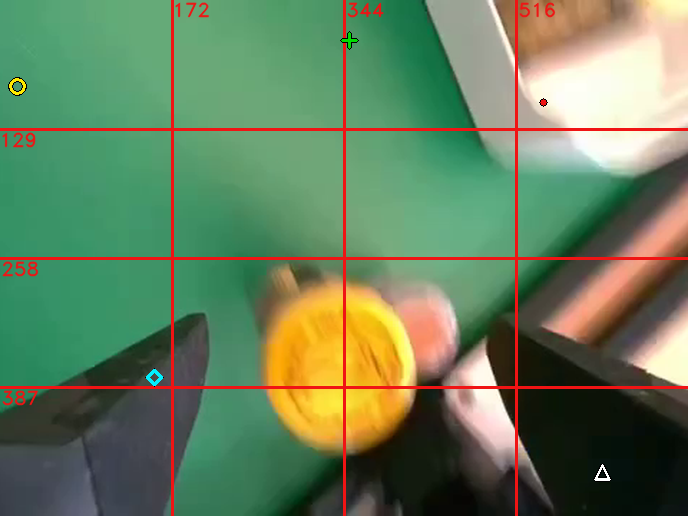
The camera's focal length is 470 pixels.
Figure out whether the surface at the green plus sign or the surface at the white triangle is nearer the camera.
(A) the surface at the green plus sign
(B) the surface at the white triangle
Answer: B
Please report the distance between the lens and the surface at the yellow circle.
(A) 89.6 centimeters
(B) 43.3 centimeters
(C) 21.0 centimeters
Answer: C
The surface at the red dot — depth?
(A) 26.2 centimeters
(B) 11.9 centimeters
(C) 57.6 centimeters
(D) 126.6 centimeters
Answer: A
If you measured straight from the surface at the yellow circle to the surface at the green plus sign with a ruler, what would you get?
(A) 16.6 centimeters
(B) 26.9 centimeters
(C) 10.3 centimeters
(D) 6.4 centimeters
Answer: A
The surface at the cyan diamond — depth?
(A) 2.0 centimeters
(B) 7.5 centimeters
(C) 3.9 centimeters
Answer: B
